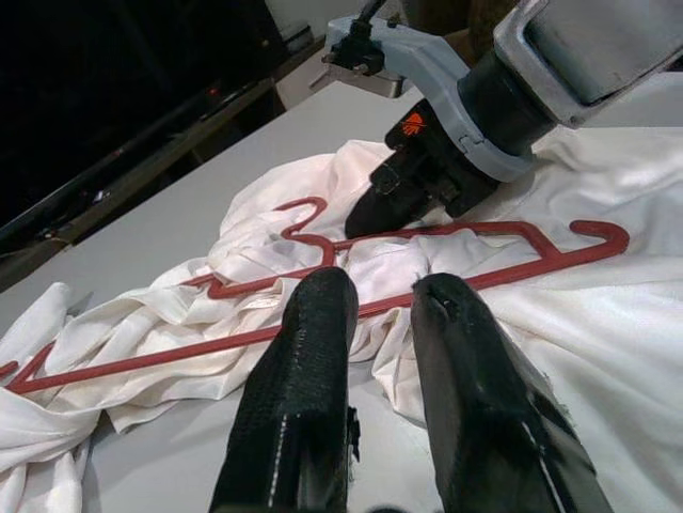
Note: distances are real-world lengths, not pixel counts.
Prompt: what is distance between the spot at pixel (623,370) and the spot at pixel (29,438)
Tell me briefly.
Response: Roughly 299 mm in a straight line.

Prompt: Estimate depth: the spot at pixel (19,424). Tell me briefly.
Response: Estimated at 249 mm.

Prompt: Is the spot at pixel (424,195) more than 170 mm from where the picture was taken?
Response: Yes.

Prompt: The spot at pixel (623,370): more than 200 mm from the lens or not?
Response: No.

Prompt: Distance of the spot at pixel (629,312) relative to the spot at pixel (424,195)? Tell me briefly.
Response: roughly 117 mm

Prompt: How far off is the spot at pixel (518,32) from whoever took this picture? Tell me briefly.
Response: Looks like 182 mm.

Prompt: Between the spot at pixel (629,312) and the spot at pixel (334,231), which is at greater depth? Tell me briefly.
Response: the spot at pixel (334,231)

Prompt: The spot at pixel (29,438) is how far from the camera? Tell me briefly.
Response: Depth: 248 mm.

